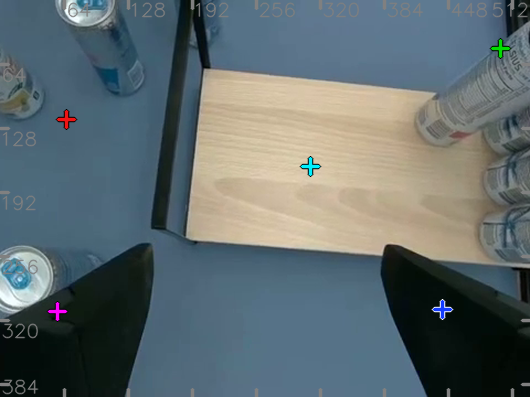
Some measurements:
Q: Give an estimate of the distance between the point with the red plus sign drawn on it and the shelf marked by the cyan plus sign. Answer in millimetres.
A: 295
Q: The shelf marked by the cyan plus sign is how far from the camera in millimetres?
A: 402
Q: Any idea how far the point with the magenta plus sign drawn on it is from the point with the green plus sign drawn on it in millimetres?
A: 366
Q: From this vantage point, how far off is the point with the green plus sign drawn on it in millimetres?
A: 307
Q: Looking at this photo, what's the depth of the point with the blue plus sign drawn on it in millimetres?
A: 83
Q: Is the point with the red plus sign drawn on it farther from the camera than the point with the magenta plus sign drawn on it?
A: yes
